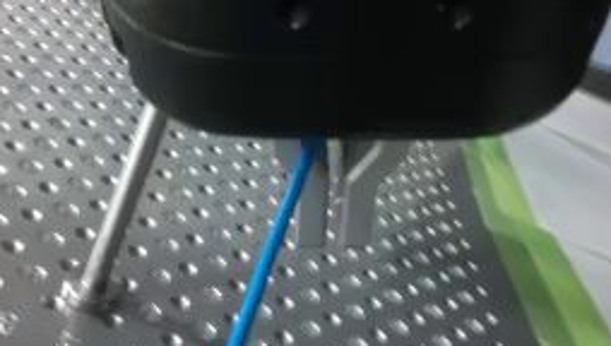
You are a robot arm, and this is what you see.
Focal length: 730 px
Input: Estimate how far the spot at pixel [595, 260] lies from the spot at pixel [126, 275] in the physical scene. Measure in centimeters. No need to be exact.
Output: 30
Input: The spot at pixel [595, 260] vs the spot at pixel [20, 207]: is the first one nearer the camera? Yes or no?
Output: No.
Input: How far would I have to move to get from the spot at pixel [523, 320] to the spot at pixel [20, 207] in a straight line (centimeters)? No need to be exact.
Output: 23
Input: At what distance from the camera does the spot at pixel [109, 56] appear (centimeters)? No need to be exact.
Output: 40
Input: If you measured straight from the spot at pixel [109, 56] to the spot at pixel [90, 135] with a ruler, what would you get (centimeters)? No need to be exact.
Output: 9
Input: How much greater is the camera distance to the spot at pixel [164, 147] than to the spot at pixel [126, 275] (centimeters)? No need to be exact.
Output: 9
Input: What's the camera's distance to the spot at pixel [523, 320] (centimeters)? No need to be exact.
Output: 35
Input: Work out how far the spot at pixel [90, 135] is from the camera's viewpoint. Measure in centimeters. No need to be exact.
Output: 33
